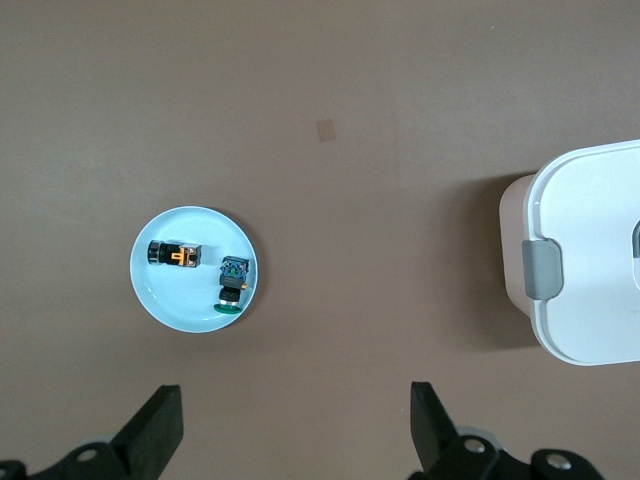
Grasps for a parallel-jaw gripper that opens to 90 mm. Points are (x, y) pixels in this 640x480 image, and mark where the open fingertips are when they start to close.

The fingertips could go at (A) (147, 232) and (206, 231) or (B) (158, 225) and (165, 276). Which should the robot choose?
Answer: B

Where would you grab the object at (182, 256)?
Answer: [[178, 269], [179, 235]]

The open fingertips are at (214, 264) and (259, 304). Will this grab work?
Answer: Yes

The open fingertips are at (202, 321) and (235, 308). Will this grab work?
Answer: No

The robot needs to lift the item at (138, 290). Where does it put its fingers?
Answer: [[210, 298], [227, 330]]

